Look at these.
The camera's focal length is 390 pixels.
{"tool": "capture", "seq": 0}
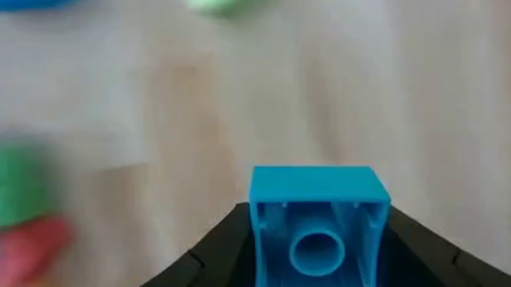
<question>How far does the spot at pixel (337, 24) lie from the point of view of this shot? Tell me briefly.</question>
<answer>About 18.3 cm from the camera.</answer>
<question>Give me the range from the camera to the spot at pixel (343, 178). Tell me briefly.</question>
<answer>It's 9.5 cm away.</answer>
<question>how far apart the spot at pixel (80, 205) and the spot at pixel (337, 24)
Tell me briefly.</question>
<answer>About 17.0 cm.</answer>
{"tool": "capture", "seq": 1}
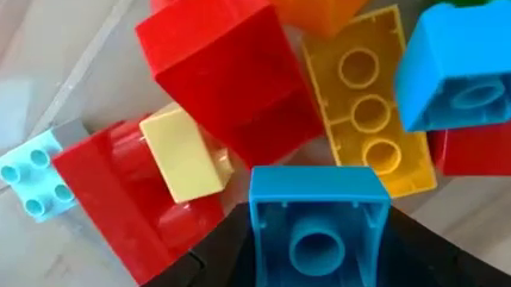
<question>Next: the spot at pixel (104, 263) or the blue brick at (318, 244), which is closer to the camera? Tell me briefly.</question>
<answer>The blue brick at (318, 244).</answer>
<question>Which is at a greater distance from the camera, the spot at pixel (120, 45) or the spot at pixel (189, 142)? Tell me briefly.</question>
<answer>The spot at pixel (120, 45) is farther.</answer>
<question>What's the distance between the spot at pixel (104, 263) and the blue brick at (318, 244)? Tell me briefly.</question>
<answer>They're about 14.7 cm apart.</answer>
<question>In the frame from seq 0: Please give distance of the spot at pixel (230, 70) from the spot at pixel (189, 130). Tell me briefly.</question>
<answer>I'd say 3.8 cm.</answer>
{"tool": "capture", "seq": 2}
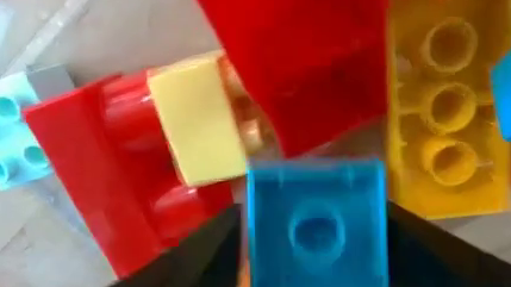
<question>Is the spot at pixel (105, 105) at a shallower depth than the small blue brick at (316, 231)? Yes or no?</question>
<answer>No.</answer>
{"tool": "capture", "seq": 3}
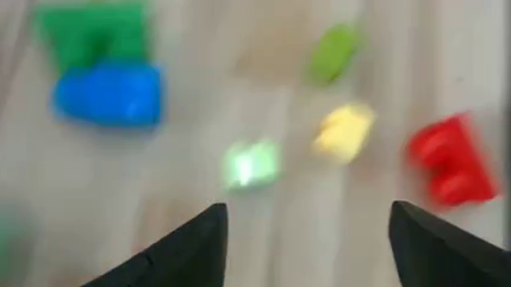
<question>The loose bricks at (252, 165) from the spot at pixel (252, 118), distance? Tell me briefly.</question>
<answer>4.9 cm</answer>
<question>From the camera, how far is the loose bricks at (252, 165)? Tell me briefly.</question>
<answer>Close to 23.2 cm.</answer>
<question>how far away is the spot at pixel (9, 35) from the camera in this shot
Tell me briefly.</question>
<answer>It's roughly 25.4 cm from the lens.</answer>
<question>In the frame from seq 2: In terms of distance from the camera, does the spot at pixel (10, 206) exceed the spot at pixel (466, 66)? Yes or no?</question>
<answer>Yes.</answer>
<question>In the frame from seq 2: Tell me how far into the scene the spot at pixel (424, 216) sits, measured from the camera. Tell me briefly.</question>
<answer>Estimated at 10.9 cm.</answer>
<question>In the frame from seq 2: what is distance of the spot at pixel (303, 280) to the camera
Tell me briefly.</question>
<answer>The spot at pixel (303, 280) sits about 8.3 cm away.</answer>
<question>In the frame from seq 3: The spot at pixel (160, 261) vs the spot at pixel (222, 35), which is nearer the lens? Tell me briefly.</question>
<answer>Should be the spot at pixel (160, 261).</answer>
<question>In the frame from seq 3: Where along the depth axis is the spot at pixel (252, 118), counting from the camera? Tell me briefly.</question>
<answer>Approximately 27.0 cm.</answer>
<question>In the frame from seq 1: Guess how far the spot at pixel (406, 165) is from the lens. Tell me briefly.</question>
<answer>The spot at pixel (406, 165) sits about 13.2 cm away.</answer>
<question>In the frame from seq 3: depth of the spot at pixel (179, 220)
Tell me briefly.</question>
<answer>Looks like 25.1 cm.</answer>
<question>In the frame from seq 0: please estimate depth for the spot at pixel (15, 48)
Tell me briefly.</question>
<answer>About 21.0 cm from the camera.</answer>
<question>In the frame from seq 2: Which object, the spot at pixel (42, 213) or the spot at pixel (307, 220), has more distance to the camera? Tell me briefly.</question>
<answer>The farther one is the spot at pixel (42, 213).</answer>
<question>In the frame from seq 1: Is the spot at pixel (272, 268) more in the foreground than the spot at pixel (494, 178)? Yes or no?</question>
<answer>Yes.</answer>
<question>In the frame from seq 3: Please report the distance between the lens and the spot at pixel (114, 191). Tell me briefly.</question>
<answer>Looks like 24.8 cm.</answer>
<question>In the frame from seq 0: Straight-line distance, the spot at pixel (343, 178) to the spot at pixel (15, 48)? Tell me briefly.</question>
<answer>Roughly 19.6 cm in a straight line.</answer>
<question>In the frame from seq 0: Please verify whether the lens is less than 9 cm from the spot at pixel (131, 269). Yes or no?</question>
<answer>No.</answer>
